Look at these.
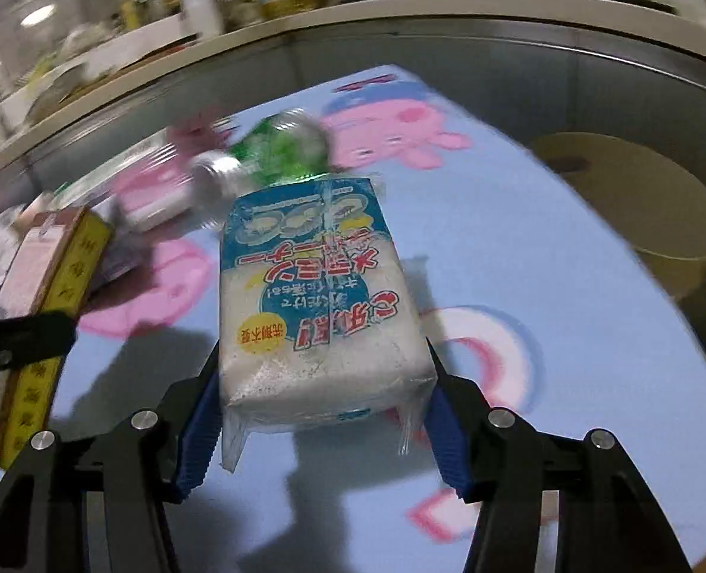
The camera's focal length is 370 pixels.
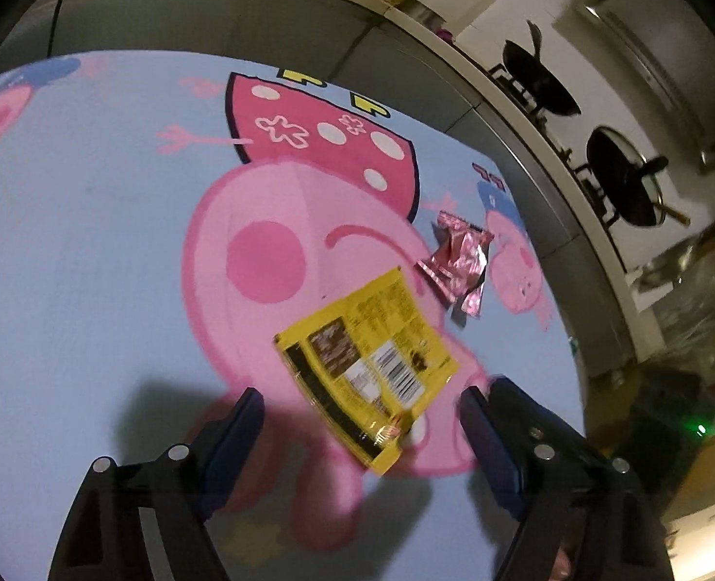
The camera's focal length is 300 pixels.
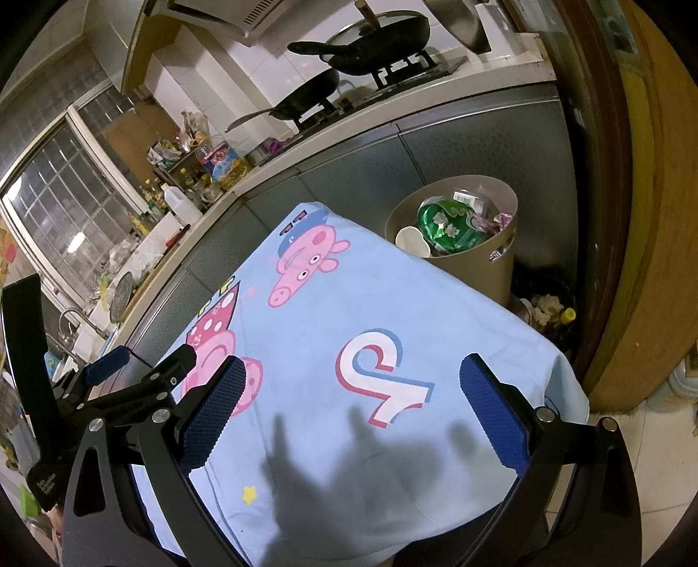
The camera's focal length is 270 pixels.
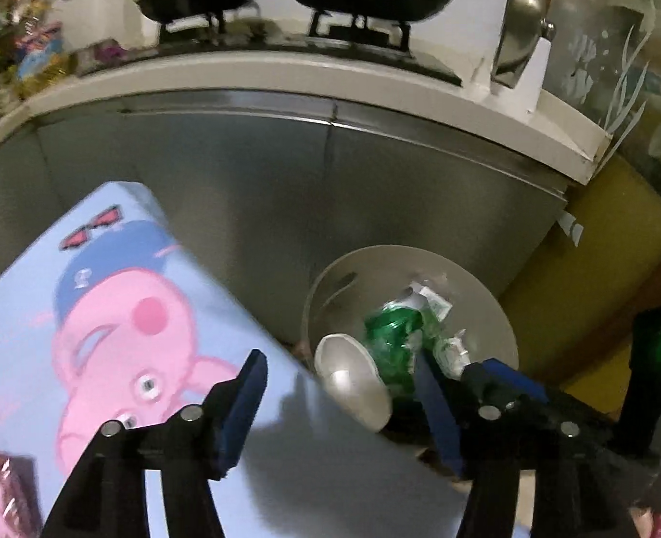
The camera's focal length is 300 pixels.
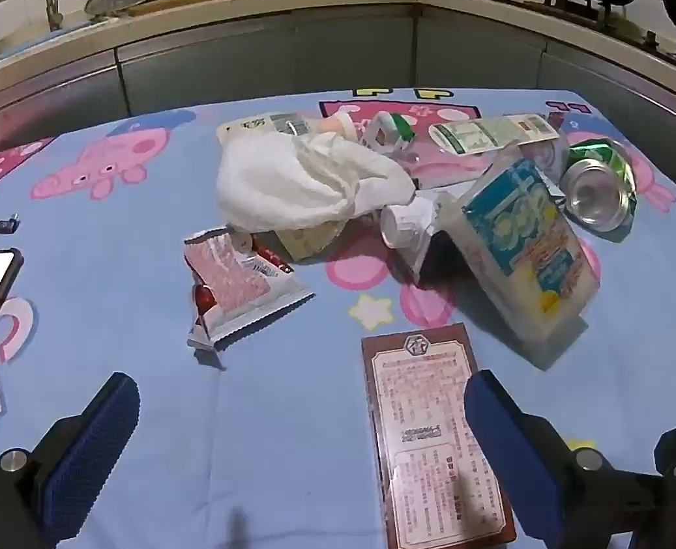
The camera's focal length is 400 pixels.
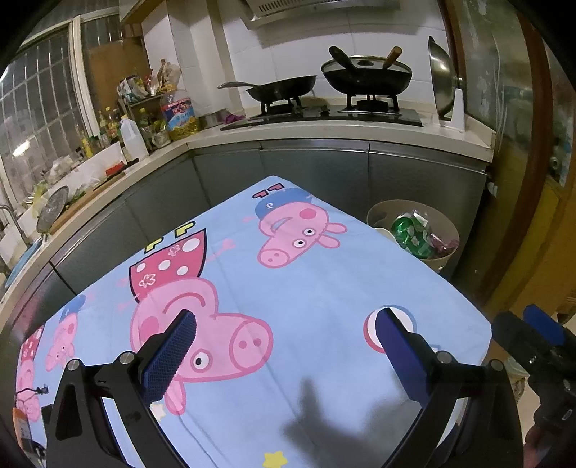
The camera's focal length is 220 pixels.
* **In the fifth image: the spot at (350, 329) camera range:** 23.7 cm
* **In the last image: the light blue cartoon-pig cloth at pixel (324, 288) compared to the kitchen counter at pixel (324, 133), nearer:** The light blue cartoon-pig cloth
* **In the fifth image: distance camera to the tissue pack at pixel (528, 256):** 19.9 cm
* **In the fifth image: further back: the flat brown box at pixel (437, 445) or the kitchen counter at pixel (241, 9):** The kitchen counter
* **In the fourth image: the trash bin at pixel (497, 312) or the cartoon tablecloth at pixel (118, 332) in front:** The cartoon tablecloth
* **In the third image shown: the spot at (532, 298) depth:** 65.8 cm
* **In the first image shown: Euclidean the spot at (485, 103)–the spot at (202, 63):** 67.1 cm
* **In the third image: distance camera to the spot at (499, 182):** 35.6 cm
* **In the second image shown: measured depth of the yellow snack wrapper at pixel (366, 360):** 15.9 cm
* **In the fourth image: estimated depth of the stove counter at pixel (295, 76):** 30.0 cm
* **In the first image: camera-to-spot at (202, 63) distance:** 73.3 cm
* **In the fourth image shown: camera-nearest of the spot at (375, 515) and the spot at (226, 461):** The spot at (226, 461)
